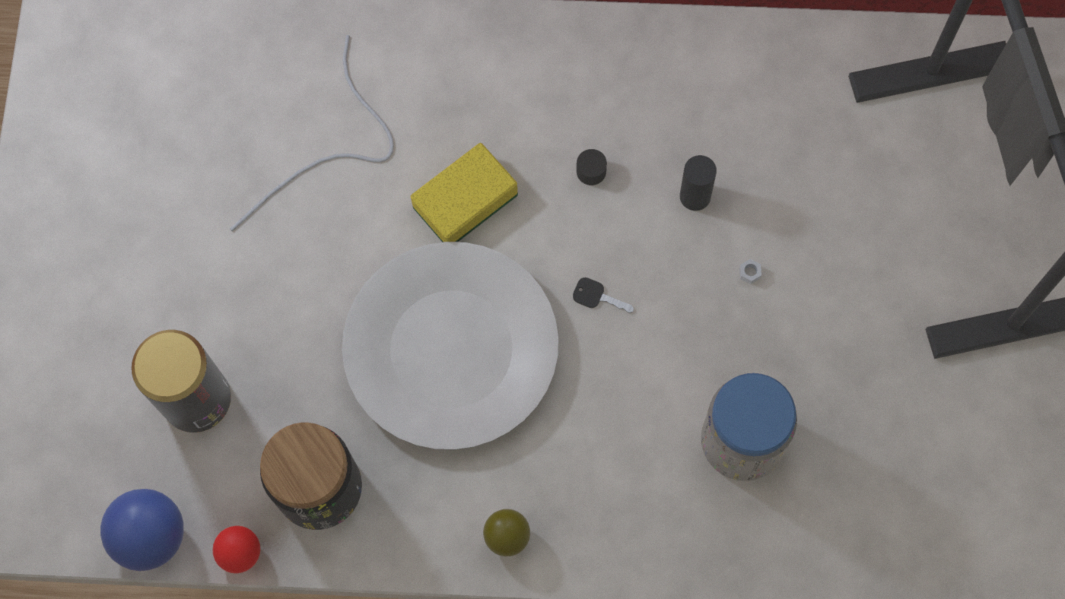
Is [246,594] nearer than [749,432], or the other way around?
[749,432]

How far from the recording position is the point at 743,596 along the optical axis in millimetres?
1518

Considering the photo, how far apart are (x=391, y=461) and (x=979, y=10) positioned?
2.707ft

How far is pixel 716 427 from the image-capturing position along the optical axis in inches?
57.50

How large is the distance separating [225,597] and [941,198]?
3.916 ft

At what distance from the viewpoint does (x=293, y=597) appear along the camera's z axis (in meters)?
2.330

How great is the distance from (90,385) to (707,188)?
61.3cm

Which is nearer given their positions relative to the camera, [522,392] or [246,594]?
[522,392]

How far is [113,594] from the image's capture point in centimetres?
233.6

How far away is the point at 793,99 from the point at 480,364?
41.1 cm

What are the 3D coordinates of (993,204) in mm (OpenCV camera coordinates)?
(447, -92, 1630)

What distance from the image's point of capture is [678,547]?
1.533 meters

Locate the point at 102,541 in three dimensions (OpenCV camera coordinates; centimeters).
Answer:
(-38.2, 21.5, 149.4)

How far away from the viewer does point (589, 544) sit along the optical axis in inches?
60.45

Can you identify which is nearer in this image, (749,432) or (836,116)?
(749,432)

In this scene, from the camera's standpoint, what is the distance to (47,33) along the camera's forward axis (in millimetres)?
1708

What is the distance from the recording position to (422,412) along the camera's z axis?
5.147 ft
